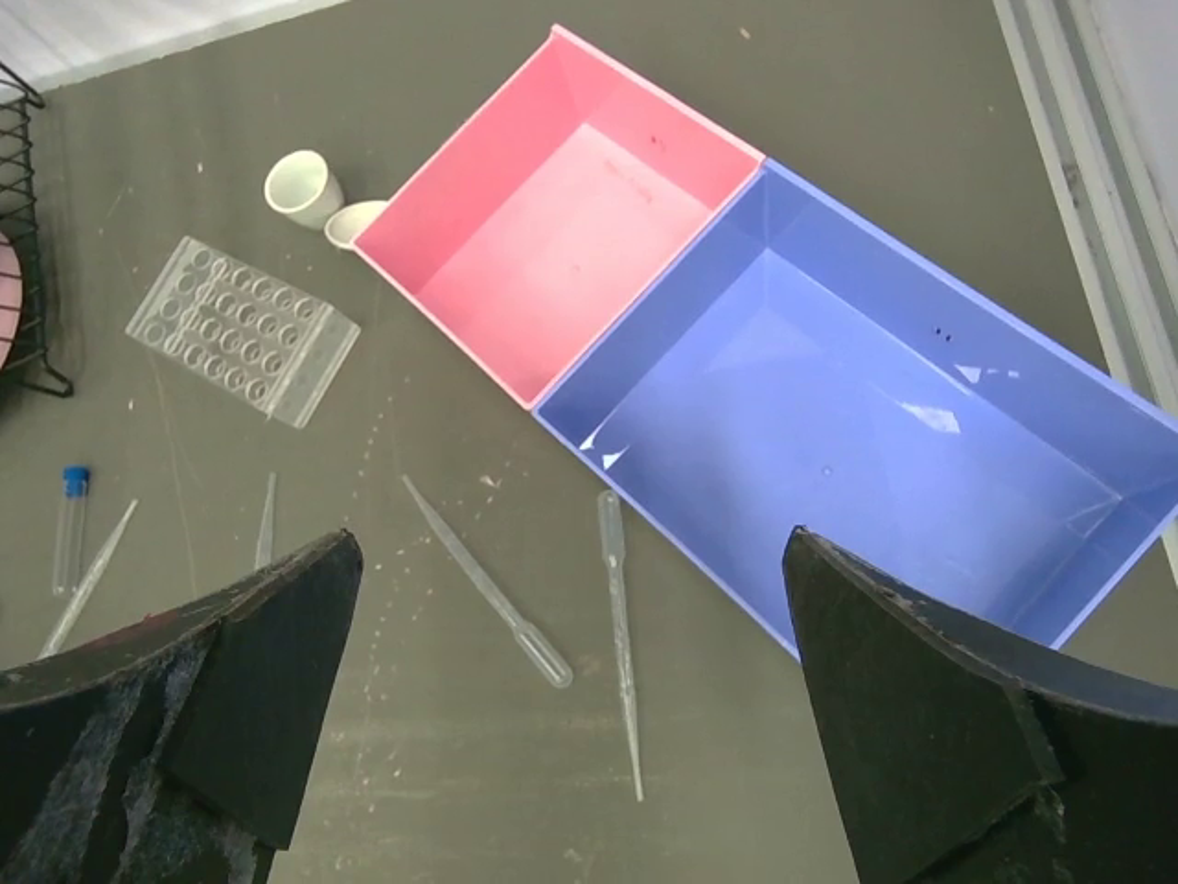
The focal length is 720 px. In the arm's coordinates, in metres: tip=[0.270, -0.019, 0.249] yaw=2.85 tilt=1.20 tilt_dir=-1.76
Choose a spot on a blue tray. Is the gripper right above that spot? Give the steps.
Blue tray: pixel (803, 376)
Going straight down, the gripper lands at: (687, 625)
Gap right in the image: about 0.067 m
Gap up in the image: about 0.128 m
Image right, in the arm's axes = (cos(yaw), sin(yaw)) = (cos(2.85), sin(2.85)) = (-0.958, 0.287)
Image up, in the arm's axes = (-sin(yaw), cos(yaw)) = (-0.287, -0.958)
Move = gap right * image right + gap up * image up = 0.067 * (-0.958, 0.287) + 0.128 * (-0.287, -0.958) = (-0.101, -0.103) m
New position = tip + move = (0.270, -0.019) + (-0.101, -0.103) = (0.169, -0.122) m
Distance to move = sqrt((-0.101)^2 + (-0.103)^2) = 0.144 m
Lined up (within 0.02 m)? 0.144 >= 0.02, so no
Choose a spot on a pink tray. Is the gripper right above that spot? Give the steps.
Pink tray: pixel (554, 207)
Going straight down, the gripper lands at: (687, 625)
Gap right in the image: about -0.072 m
Gap up in the image: about 0.253 m
Image right, in the arm's axes = (cos(yaw), sin(yaw)) = (cos(2.85), sin(2.85)) = (-0.958, 0.287)
Image up, in the arm's axes = (-sin(yaw), cos(yaw)) = (-0.287, -0.958)
Move = gap right * image right + gap up * image up = -0.072 * (-0.958, 0.287) + 0.253 * (-0.287, -0.958) = (-0.004, -0.263) m
New position = tip + move = (0.270, -0.019) + (-0.004, -0.263) = (0.266, -0.282) m
Distance to move = sqrt((-0.004)^2 + (-0.263)^2) = 0.263 m
Lined up (within 0.02 m)? 0.263 >= 0.02, so no
